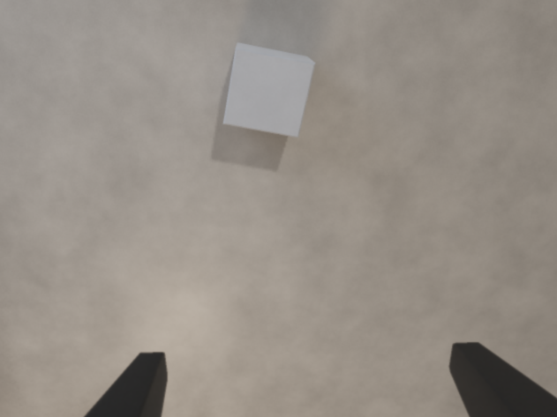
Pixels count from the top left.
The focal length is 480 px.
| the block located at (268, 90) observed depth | 36 cm |
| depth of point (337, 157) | 44 cm |
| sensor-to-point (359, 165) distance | 45 cm |
